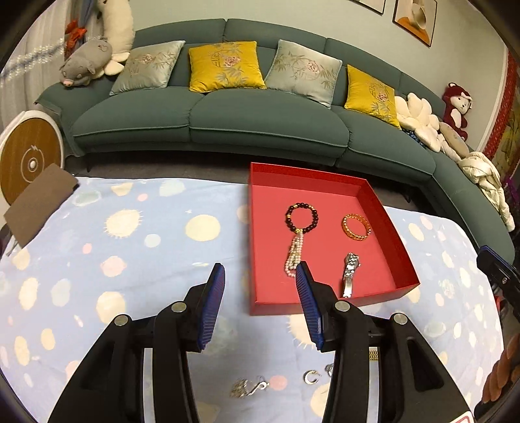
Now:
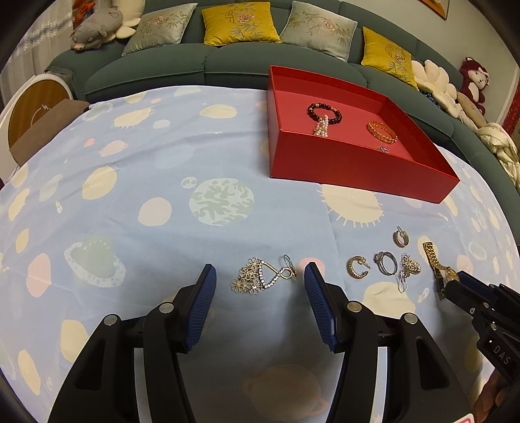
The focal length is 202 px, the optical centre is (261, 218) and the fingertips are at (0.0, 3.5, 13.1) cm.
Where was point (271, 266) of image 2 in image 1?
[252, 382]
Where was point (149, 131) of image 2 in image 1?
[142, 250]
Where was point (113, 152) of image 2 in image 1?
[114, 273]
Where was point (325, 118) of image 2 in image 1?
[300, 235]
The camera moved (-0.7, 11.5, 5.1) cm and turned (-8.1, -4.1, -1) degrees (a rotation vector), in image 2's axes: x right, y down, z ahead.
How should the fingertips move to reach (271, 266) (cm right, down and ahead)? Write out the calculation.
Match in image 1: (252, 382)
Lens distortion: too large to triangulate
Depth by eye ~ 13.1 cm
Right of the camera = (x - centre x) * depth / focal length = (271 - 261) * 13.1 / 202 = 0.6 cm
Down from the camera = (y - centre y) * depth / focal length = (266 - 218) * 13.1 / 202 = 3.1 cm
From the fingertips = (right, down, depth) - fingertips = (0.6, 3.1, 13.1) - (0.0, 3.5, 13.1) = (0.6, -0.4, 0.0) cm
Would the fingertips close on that exact spot? yes
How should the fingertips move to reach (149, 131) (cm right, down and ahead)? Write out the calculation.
Match in image 1: (142, 250)
Lens distortion: too large to triangulate
Depth by eye ~ 20.7 cm
Right of the camera ~ -13.9 cm
Down from the camera ~ -10.9 cm
From the fingertips = (right, down, depth) - fingertips = (-13.9, -10.9, 20.7) - (0.0, 3.5, 13.1) = (-13.9, -14.4, 7.6) cm
Would the fingertips close on that exact spot? no
